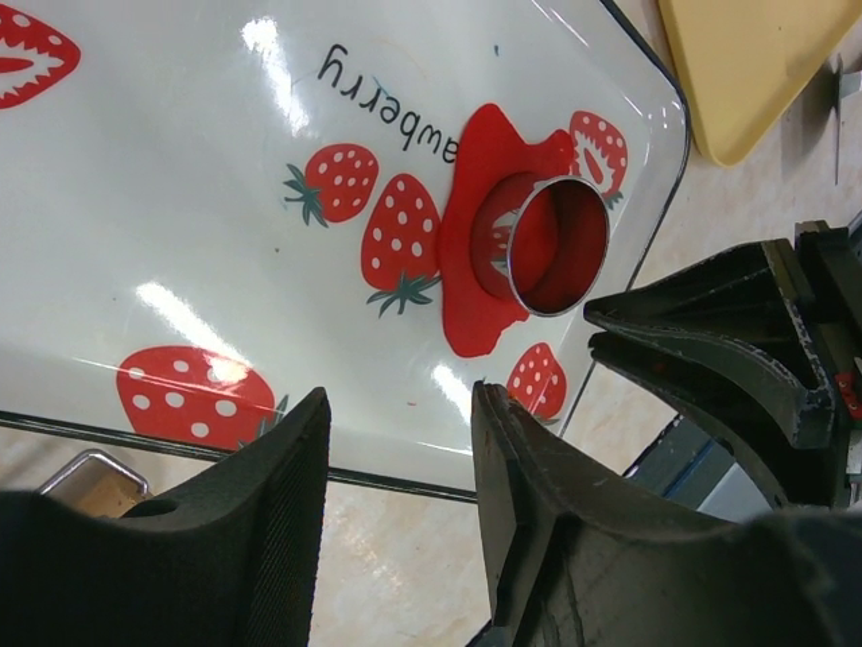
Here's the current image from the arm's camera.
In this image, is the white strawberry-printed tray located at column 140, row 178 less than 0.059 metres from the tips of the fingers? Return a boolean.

false

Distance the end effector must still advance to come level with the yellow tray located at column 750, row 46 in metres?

0.305

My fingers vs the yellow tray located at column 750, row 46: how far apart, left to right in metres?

0.225 to the right

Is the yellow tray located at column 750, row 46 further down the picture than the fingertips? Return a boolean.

false

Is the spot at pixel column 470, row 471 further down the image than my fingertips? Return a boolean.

true

